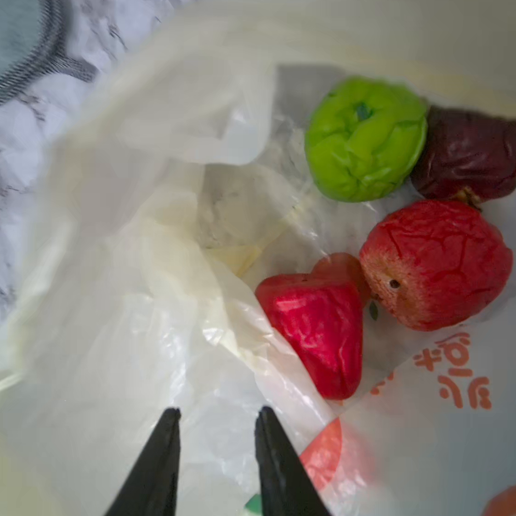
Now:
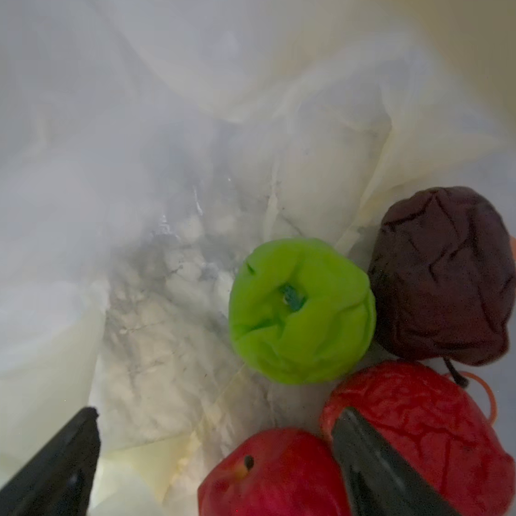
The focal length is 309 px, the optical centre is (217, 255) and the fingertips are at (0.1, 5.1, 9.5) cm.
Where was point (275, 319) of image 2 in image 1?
[345, 129]
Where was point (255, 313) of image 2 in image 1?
[332, 122]
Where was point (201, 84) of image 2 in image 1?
out of view
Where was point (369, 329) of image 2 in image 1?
[412, 148]
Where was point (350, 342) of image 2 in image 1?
[399, 154]
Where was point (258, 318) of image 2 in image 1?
[334, 127]
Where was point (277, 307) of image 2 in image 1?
[349, 121]
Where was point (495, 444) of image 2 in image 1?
[498, 240]
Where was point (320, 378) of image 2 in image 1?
[368, 190]
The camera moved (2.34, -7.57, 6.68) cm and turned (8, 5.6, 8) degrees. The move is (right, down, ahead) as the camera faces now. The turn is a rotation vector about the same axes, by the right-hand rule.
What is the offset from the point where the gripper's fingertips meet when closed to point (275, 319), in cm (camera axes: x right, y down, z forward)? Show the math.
Match in image 1: (345, 129)
Lens distortion: small, but non-square pixels can throw off triangulation
Estimated depth ≈ 13.1 cm
Right of the camera ≈ 2.4 cm
Down from the camera ≈ 2.5 cm
Offset = (right, down, depth) − fingertips = (2.4, 2.5, 13.1) − (0.1, 5.1, 9.5) = (2.3, -2.6, 3.6) cm
Between the fingers? no
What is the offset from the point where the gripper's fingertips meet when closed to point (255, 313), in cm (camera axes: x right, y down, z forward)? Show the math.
Match in image 1: (332, 122)
Lens distortion: small, but non-square pixels can throw off triangulation
Estimated depth ≈ 13.4 cm
Right of the camera ≈ 1.6 cm
Down from the camera ≈ 2.3 cm
Offset = (right, down, depth) − fingertips = (1.6, 2.3, 13.4) − (0.1, 5.1, 9.5) = (1.5, -2.8, 3.9) cm
Between the fingers? no
